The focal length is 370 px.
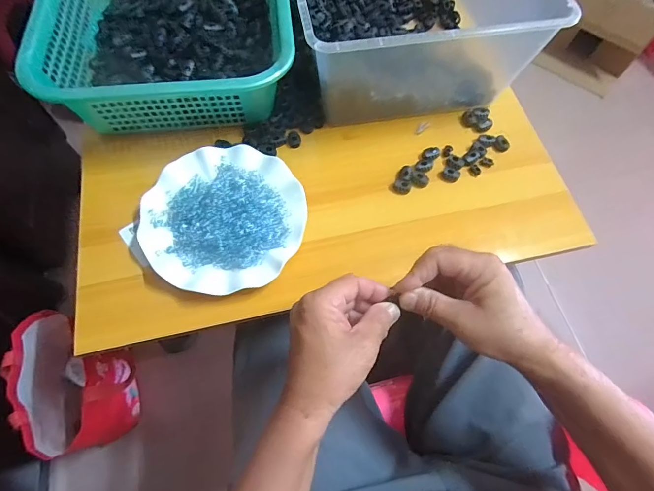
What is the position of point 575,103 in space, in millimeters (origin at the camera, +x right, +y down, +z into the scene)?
(858, -490, 1283)

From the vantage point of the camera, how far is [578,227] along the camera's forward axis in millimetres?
449

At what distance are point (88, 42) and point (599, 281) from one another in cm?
170.9

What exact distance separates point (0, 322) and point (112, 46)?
1.841ft

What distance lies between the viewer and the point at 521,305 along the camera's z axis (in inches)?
11.69

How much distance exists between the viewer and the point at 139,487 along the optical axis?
0.764m

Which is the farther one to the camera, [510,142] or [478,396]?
[510,142]

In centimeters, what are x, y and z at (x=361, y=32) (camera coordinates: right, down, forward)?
(4.8, -29.4, 51.3)

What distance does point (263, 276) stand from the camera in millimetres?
395

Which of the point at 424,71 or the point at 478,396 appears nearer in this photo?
the point at 478,396

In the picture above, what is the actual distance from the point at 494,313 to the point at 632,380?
1.538m

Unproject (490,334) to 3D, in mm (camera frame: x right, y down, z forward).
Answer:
(128, 70, 293)

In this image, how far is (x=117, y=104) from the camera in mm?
429

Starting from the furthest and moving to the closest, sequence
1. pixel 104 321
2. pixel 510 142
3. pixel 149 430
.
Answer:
1. pixel 149 430
2. pixel 510 142
3. pixel 104 321

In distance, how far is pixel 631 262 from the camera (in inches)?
52.27

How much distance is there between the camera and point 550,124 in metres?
1.352

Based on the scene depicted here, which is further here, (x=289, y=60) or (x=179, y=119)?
(x=179, y=119)

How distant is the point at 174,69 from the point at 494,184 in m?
0.430

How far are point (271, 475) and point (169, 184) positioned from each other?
33.1cm

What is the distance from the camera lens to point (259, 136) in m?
0.484

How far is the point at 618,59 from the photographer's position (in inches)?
46.52

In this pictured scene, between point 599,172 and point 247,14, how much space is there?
1.347m

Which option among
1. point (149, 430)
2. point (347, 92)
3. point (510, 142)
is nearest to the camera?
point (347, 92)
